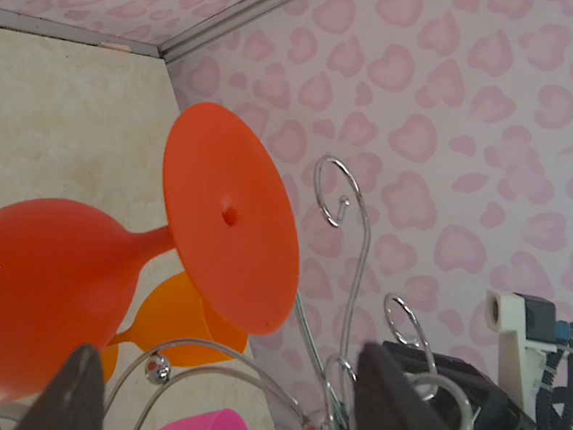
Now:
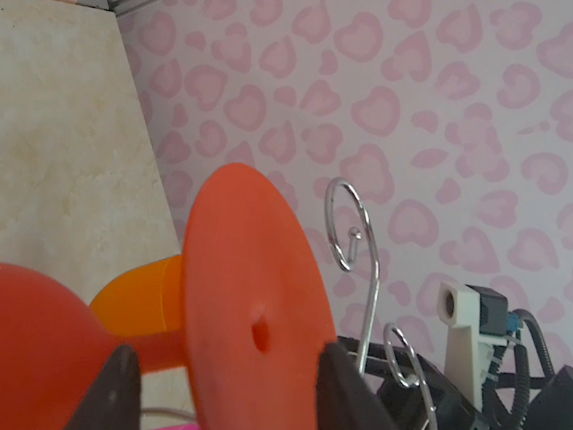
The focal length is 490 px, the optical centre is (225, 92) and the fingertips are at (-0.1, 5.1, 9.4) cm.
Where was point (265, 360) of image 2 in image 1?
[233, 232]
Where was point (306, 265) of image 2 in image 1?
[268, 173]
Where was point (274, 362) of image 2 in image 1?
[240, 236]
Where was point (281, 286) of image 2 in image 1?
[246, 186]
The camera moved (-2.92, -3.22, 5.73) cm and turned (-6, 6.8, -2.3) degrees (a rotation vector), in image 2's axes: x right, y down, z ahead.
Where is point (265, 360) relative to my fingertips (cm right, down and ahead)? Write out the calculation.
Match in image 1: (233, 232)
Lens distortion: small
Without the rotation = (233, 232) rotated by (6, -6.8, 2.3) degrees = (171, 178)
Disparity in y = 178 - 360 = -182 px
Pixels from centre = 178 - 92 = 86 px
Depth = (focal length × move down - pixels from centre × move ahead) / disparity = (490 × (-3.22) - 86 × 5.73) / (-182) = (-1577.8 - 492.78) / (-182) = -2070.58 / (-182) = 11.4 cm
Right of the camera ≈ 0.9 cm
Down from the camera ≈ 5.8 cm
From the fingertips = (right, down, depth) - fingertips = (0.9, 5.8, 11.4) - (-0.1, 5.1, 9.4) = (1.0, 0.7, 2.0) cm
Is that point where the fingertips would close? maybe
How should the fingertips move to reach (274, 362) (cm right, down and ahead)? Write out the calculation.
Match in image 1: (240, 236)
Lens distortion: small
Without the rotation = (240, 236) rotated by (6, -6.8, 2.3) degrees = (177, 181)
Disparity in y = 181 - 362 = -181 px
Pixels from centre = 181 - 92 = 89 px
Depth = (focal length × move down - pixels from centre × move ahead) / disparity = (490 × (-3.22) - 89 × 5.73) / (-181) = (-1577.8 - 509.97) / (-181) = -2087.77 / (-181) = 11.5 cm
Right of the camera ≈ 1.1 cm
Down from the camera ≈ 5.9 cm
From the fingertips = (right, down, depth) - fingertips = (1.1, 5.9, 11.5) - (-0.1, 5.1, 9.4) = (1.2, 0.8, 2.1) cm
Is that point where the fingertips would close? maybe
